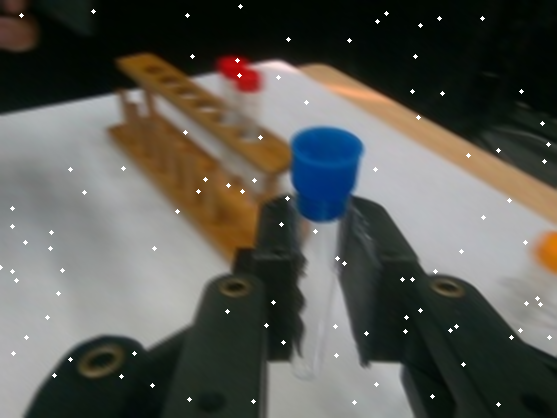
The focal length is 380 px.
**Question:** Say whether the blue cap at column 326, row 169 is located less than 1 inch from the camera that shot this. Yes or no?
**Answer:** No

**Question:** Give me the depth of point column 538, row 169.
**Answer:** 61.9 inches

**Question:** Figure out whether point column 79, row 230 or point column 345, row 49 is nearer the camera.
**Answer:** Point column 79, row 230

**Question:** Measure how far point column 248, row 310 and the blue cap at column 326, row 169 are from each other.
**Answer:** 1.1 inches

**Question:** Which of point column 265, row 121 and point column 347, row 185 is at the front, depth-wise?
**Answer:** Point column 347, row 185

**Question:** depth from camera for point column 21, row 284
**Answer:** 11.0 inches

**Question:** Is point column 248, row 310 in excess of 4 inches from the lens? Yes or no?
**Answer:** No

